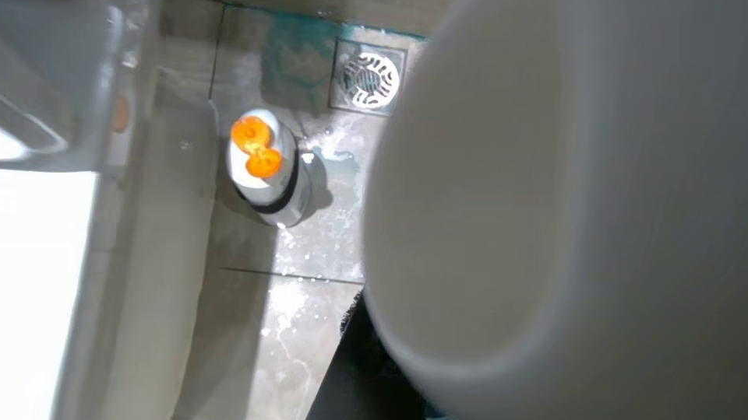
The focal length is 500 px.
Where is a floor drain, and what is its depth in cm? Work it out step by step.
Position in the image: (365, 89)
Edge pixels: (362, 112), (371, 45)
Size in the image = sqrt((371 - 362)**2 + (112 - 45)**2) = 68 px
Actual size ~ 10.4 cm
Depth = focal length * actual size / size in the image = 500 * 10.4 / 68 = 76.5 cm
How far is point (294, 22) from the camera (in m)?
0.735
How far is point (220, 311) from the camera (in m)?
0.676
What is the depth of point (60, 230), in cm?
26.0
